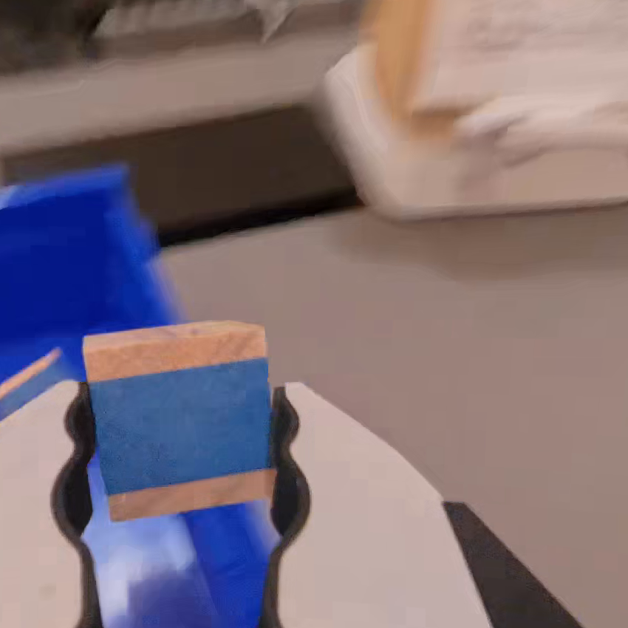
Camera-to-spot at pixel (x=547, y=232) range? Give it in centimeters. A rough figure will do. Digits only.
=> 50
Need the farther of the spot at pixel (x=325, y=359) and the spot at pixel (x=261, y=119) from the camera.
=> spot at pixel (x=261, y=119)
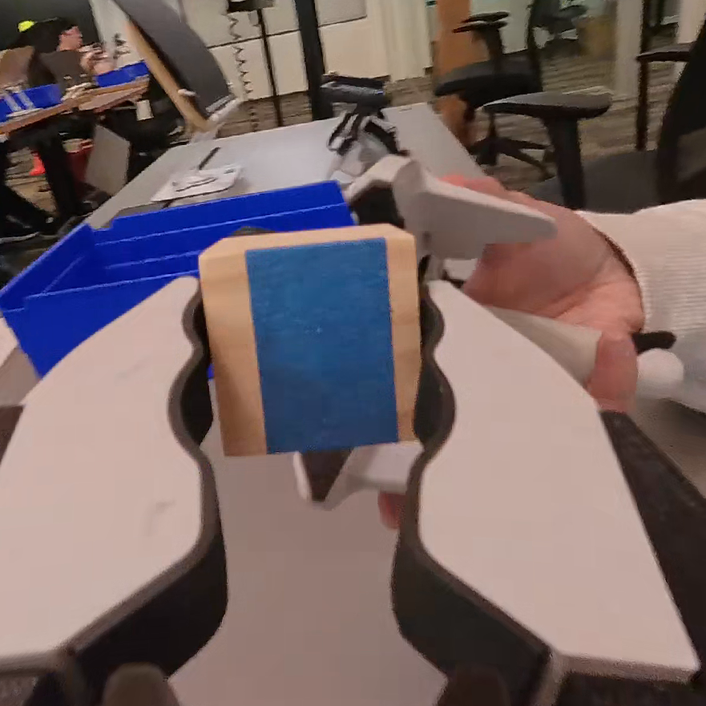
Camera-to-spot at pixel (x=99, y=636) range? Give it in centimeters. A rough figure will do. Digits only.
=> 6
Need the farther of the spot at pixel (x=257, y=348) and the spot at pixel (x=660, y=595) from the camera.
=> spot at pixel (x=257, y=348)
